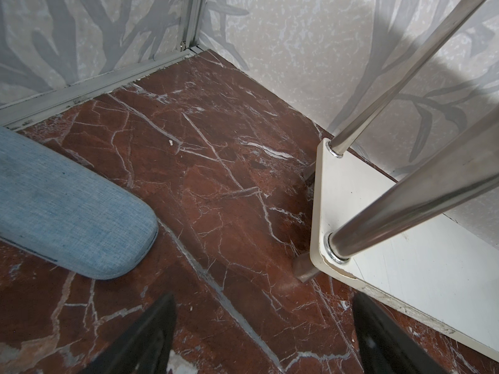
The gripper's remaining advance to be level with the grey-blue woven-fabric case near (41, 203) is 61 millimetres.
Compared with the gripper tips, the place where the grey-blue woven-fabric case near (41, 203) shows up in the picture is higher.
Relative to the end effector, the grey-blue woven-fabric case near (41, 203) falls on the left.
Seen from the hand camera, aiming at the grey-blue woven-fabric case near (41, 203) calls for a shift up.
